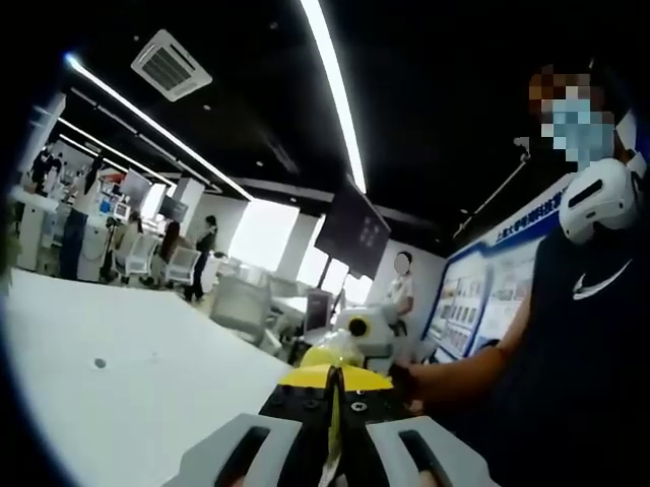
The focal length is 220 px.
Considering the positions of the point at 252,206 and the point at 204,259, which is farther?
the point at 252,206

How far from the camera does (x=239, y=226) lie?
17.794 ft

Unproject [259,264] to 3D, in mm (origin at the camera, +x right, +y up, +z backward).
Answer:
(-1934, 44, -5186)

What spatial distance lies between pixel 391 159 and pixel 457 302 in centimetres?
234.0

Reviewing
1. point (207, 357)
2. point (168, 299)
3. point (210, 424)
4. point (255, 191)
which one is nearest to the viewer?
point (210, 424)

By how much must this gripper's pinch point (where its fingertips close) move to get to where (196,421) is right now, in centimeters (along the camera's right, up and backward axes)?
(-31.2, -30.0, -18.5)

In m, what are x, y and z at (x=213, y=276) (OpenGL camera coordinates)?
(-2.648, -0.224, -4.116)

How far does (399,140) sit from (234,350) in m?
2.636

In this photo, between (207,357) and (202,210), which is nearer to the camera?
(207,357)

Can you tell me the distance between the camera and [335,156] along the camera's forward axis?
120.32 inches

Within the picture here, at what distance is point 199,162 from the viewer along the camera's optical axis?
410.9cm

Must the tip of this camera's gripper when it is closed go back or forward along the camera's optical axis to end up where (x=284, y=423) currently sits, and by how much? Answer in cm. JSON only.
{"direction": "back", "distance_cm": 7.1}

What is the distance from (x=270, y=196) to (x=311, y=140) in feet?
9.397

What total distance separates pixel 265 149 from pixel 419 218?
3101 mm

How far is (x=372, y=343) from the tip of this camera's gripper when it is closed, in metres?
0.129

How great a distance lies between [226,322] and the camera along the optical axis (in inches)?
57.14

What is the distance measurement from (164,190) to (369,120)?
6549 mm

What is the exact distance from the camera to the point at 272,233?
5.313 m

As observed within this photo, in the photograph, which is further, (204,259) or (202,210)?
(202,210)

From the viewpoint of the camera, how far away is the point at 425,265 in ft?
14.863

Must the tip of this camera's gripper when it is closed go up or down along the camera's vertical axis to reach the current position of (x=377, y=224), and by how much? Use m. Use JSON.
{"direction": "up", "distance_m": 0.282}

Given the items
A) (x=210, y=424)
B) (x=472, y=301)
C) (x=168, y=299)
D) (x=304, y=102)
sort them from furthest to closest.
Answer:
(x=472, y=301) > (x=304, y=102) > (x=168, y=299) > (x=210, y=424)

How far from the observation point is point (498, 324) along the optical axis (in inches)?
63.13

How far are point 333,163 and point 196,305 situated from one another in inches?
127.60

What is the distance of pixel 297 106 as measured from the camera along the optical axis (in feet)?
6.776

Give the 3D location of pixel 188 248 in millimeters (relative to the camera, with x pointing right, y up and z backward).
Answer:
(-2206, 269, -2654)

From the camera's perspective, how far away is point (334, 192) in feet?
13.953
